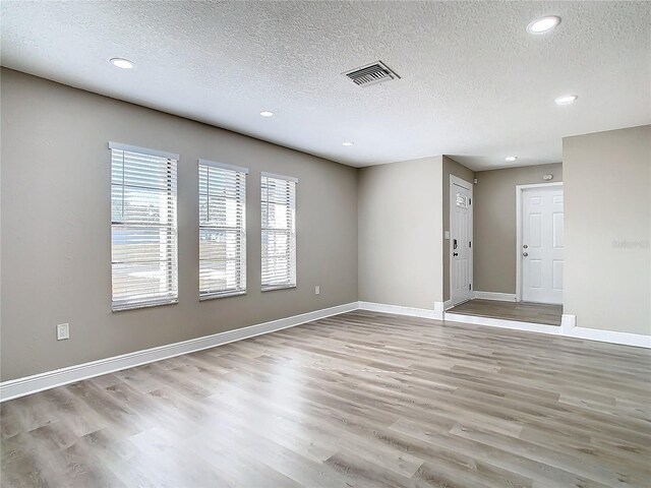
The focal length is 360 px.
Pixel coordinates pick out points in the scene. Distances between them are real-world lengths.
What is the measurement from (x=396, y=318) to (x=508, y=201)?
3215mm

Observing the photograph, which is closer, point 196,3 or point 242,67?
point 196,3

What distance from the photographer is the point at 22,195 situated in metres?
2.93

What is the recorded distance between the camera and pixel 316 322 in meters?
5.53

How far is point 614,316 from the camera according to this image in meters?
4.36

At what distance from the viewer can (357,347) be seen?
167 inches

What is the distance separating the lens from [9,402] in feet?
9.09

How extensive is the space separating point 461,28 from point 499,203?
528cm

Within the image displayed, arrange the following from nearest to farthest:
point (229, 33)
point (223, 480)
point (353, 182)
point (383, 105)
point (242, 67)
point (223, 480) < point (229, 33) < point (242, 67) < point (383, 105) < point (353, 182)

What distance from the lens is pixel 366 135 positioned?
4.64 metres

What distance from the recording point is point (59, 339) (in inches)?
122

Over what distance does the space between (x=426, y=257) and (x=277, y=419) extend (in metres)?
4.00

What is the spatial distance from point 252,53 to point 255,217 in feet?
7.98

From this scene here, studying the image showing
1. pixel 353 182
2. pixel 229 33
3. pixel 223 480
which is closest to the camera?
pixel 223 480

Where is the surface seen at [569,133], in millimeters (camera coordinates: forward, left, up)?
(4543, -3052, 1383)

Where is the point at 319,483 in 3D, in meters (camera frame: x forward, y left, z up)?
(1.82, 0.03, -1.21)

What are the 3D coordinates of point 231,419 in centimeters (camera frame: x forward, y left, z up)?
(249, 65, -121)

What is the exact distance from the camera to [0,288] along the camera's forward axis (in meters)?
2.81

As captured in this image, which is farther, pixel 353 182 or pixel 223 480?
pixel 353 182

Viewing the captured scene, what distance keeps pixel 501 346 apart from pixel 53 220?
4.74m

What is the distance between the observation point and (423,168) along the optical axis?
19.3ft

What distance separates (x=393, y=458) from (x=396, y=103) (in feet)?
9.86

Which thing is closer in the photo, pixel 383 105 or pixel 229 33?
pixel 229 33
